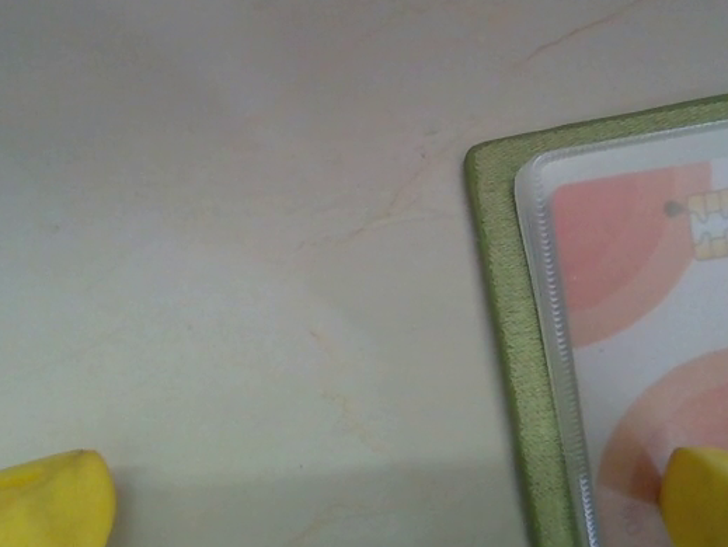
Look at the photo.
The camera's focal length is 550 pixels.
**depth of the surface at (358, 53)
[centimetres]**
10.5 centimetres

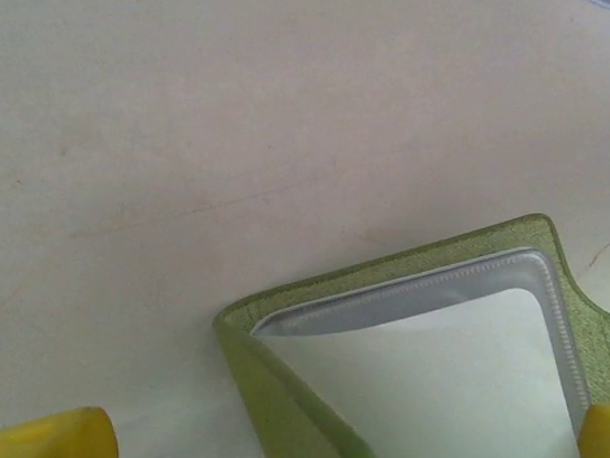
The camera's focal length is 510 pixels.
**depth of the surface at (315, 167)
[centimetres]**
13.1 centimetres

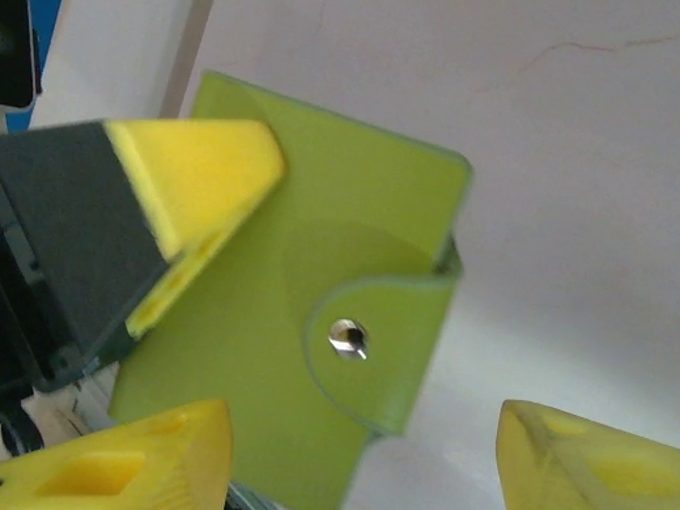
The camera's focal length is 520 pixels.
**depth of the surface at (179, 424)
[centimetres]**
8.3 centimetres

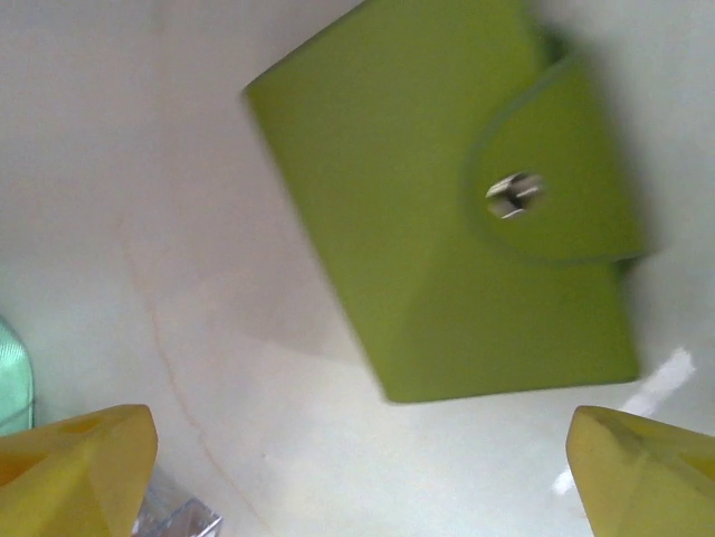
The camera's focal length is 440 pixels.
**depth of the surface at (265, 46)
[centimetres]**
13.2 centimetres

